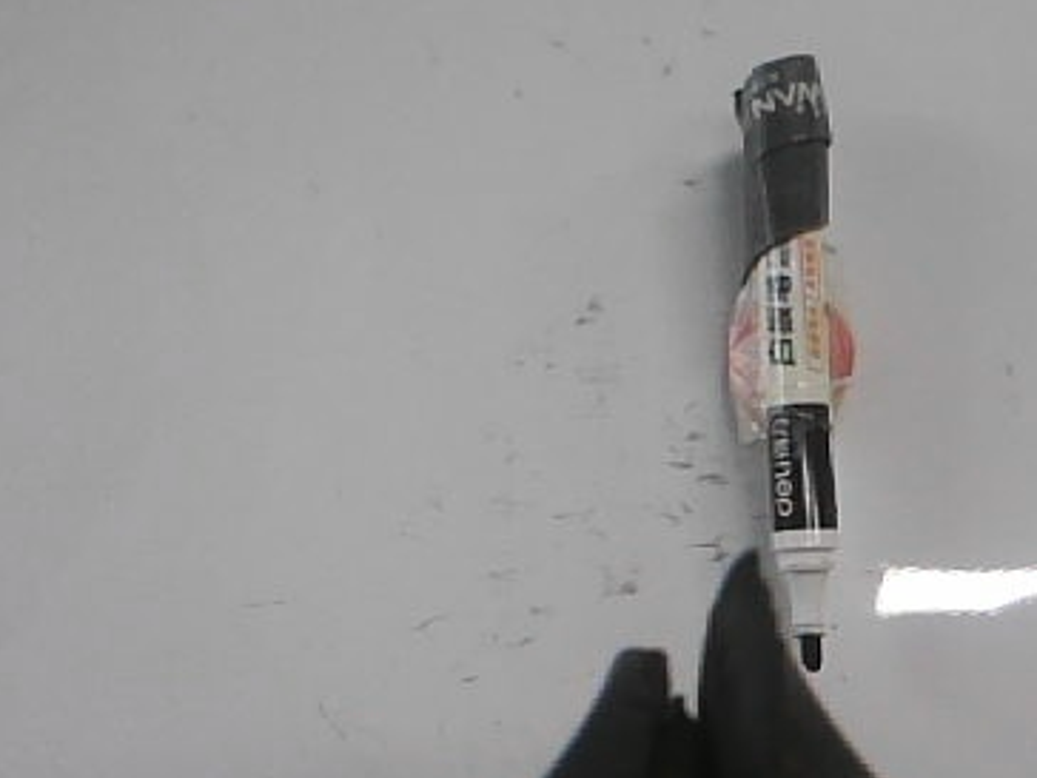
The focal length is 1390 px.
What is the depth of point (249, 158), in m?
0.353
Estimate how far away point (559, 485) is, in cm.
33.6
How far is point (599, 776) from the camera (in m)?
0.099
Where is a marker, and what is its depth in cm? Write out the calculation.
Location: (784, 303)
Edge pixels: (771, 63), (823, 656)
Apparent span = sqrt((823 - 771)^2 + (656 - 63)^2) = 595 px
True span ≈ 13.8 cm
Distance = focal length * true span / apparent span = 1390 * 13.8 / 595 = 32.2 cm
